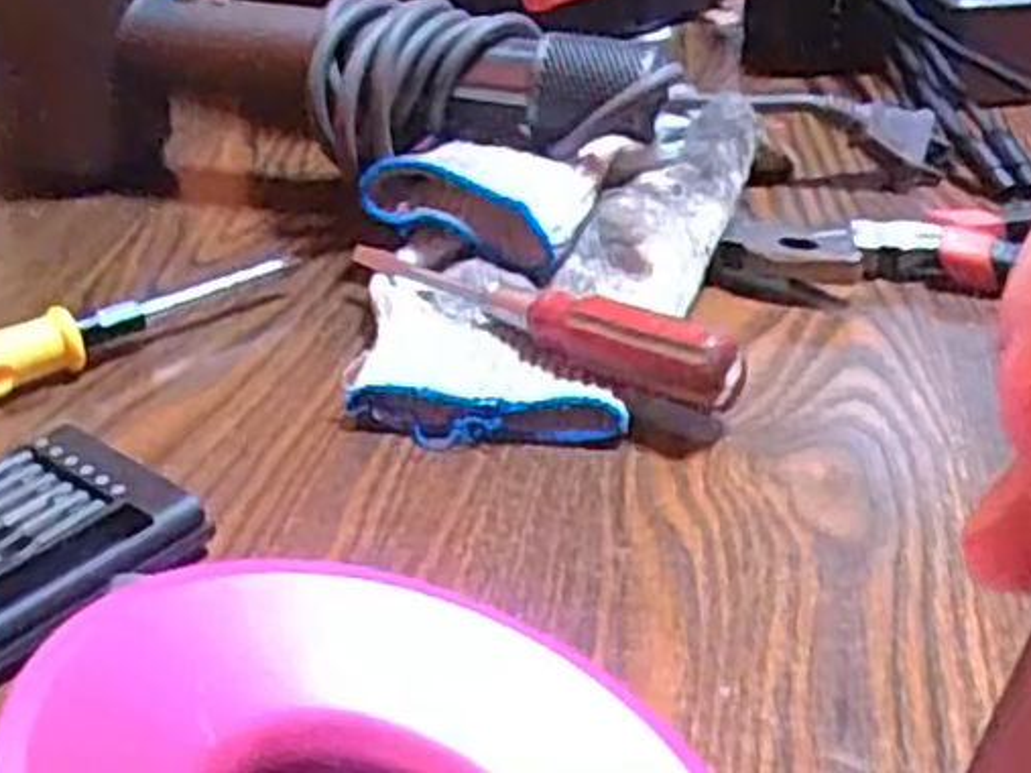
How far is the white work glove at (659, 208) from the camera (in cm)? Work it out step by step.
Edges: (730, 93), (619, 300)
Physical size ~ 8.1 cm
Size in the image = sqrt((730 - 619)**2 + (300 - 93)**2) = 235 px
Focal length ~ 1300 px
Distance from the camera = focal length * physical size / size in the image = 1300 * 8.1 / 235 = 44.8 cm
